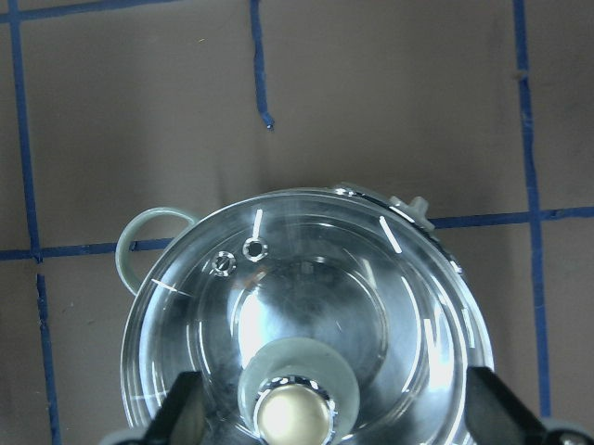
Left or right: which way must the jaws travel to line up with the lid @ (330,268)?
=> Right.
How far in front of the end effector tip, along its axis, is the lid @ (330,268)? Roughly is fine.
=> 0.20 m.
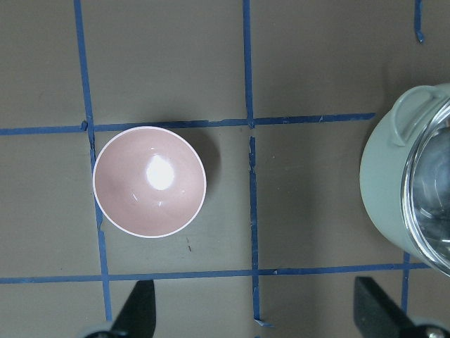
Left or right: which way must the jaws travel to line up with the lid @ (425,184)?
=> Right.
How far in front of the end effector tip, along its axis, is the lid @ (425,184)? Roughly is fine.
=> 0.30 m.
